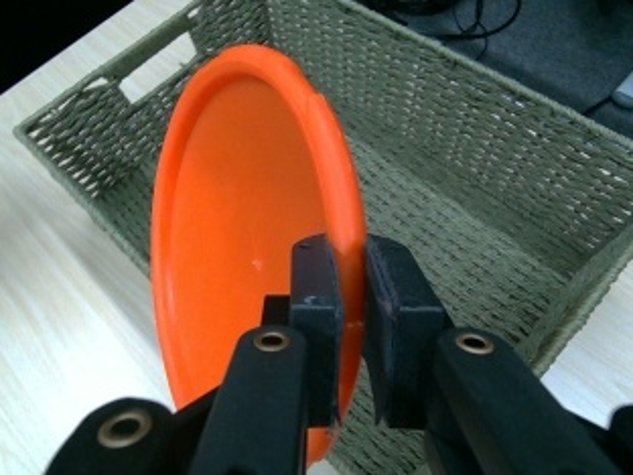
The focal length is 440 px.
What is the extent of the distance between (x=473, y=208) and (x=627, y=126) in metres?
1.285

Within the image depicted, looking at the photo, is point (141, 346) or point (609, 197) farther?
point (141, 346)

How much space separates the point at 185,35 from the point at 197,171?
39.2 cm

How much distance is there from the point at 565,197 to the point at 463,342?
12.55 inches

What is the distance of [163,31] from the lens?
37.0cm

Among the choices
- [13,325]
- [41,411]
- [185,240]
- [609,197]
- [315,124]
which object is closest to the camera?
[315,124]

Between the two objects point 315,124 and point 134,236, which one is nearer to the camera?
point 315,124

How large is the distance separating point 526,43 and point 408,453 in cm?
160.9

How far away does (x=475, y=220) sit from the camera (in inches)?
15.31

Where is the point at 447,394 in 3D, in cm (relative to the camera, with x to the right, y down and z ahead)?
(1.9, 2.3, 6.5)

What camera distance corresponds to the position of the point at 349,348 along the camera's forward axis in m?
0.095

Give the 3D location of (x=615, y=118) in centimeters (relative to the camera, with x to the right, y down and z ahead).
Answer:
(91.3, -36.3, 136.9)

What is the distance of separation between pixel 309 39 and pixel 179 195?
10.29 inches

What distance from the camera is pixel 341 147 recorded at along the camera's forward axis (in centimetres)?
10.7

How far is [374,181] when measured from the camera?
1.360 feet

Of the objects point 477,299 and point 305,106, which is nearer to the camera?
point 305,106

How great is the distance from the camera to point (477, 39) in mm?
1562

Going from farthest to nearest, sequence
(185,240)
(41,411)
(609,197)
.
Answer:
(41,411) → (609,197) → (185,240)

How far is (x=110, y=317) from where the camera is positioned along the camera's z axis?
1.266ft

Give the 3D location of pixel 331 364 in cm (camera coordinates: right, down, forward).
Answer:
(0.3, 2.2, 7.6)

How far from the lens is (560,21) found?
5.116ft

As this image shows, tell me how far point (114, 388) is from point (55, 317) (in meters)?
0.093

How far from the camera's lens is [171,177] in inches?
9.17
